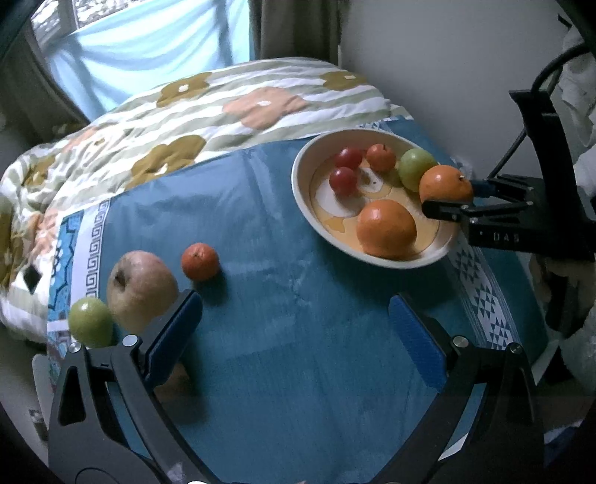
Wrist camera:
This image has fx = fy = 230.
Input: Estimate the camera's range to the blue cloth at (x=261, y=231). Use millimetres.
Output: 236 millimetres
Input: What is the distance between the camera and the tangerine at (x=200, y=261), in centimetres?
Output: 19 centimetres
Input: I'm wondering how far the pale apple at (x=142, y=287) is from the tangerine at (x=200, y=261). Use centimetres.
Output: 6 centimetres
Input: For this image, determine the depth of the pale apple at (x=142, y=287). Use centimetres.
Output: 14 centimetres
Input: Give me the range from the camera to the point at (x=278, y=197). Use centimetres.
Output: 26 centimetres
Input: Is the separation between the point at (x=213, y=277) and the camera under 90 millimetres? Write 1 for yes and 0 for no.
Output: 0
